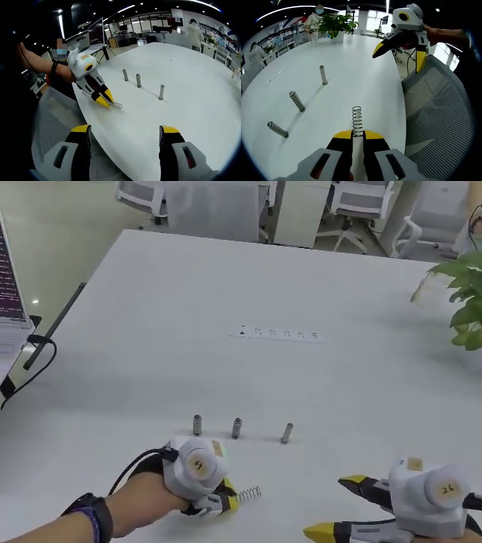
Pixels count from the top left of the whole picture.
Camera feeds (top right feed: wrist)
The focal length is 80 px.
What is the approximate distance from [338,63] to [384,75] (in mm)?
199

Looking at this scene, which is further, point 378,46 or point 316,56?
point 316,56

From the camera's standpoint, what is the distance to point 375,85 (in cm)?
23.9

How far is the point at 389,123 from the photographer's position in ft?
0.52

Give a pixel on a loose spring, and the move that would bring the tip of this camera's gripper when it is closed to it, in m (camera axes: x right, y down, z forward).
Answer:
(357,120), offset (-0.007, -0.005, 0.042)

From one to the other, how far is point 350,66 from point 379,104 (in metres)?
0.20

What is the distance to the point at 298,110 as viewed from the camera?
0.15 metres

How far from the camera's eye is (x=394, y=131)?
0.14 metres

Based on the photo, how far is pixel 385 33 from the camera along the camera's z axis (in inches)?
79.56

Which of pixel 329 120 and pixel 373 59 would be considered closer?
pixel 329 120

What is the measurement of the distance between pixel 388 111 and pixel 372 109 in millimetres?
40

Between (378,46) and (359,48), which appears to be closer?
(378,46)

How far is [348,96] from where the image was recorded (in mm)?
199

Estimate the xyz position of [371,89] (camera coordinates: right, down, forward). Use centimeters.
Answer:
(3.5, -1.3, 22.6)

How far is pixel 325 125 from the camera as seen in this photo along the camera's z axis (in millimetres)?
140

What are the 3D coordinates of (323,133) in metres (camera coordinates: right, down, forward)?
(-0.068, 0.077, 0.127)

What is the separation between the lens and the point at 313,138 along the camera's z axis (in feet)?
0.38

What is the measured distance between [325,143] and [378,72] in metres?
0.28
